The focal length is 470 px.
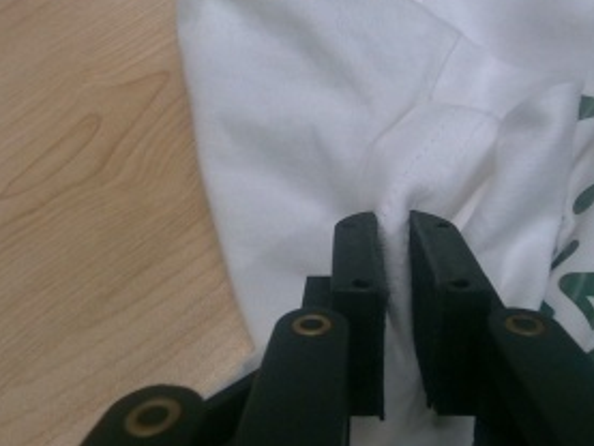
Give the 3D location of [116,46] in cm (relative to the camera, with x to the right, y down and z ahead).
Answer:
(-6.0, -5.9, 16.3)

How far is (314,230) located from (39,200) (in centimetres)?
8.3

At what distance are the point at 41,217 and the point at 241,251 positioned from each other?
0.065 m

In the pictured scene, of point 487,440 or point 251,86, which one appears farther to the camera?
point 251,86

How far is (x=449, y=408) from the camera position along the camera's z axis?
0.249 ft

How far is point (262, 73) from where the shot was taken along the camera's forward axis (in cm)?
13.1

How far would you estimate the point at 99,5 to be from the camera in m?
0.172

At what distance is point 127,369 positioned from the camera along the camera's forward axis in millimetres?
118

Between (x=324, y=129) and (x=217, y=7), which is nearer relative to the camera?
(x=324, y=129)

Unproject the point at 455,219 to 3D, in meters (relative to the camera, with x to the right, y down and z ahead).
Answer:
(0.035, -0.001, 0.100)

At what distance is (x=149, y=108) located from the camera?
0.495 feet

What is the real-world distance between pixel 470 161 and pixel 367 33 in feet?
0.167

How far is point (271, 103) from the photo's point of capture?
0.126 m

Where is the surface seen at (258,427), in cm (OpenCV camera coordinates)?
(-0.4, 2.3, 5.3)

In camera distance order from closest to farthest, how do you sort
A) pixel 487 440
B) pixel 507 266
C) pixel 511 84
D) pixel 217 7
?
pixel 487 440, pixel 507 266, pixel 511 84, pixel 217 7

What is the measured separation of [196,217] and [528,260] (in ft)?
0.280

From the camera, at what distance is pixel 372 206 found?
0.348 ft

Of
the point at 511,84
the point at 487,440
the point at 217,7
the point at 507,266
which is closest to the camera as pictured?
the point at 487,440

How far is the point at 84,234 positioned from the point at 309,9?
0.289 ft

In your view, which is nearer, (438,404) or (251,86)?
(438,404)

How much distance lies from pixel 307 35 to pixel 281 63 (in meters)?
0.010

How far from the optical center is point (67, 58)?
0.162 meters

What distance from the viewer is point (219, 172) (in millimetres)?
120
